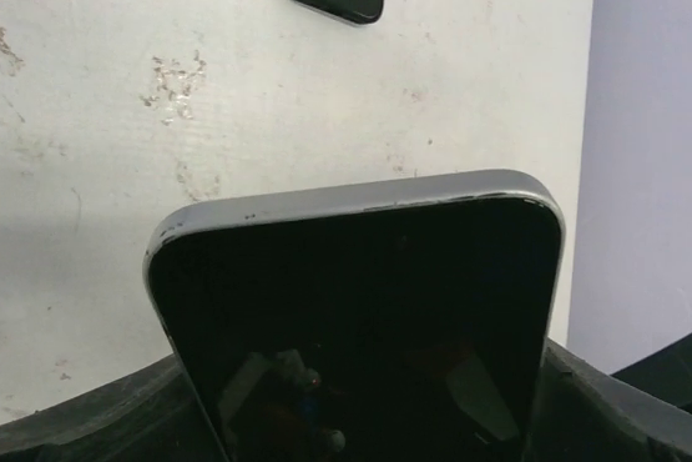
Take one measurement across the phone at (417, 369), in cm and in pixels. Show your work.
Physical size: about 6.8 cm
Endpoints: (197, 394), (542, 355)
Size in the image = sqrt((542 - 197)^2 + (394 - 355)^2) = 347 px
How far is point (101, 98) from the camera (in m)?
0.22
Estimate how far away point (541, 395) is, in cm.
12.2
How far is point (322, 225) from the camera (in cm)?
8.3
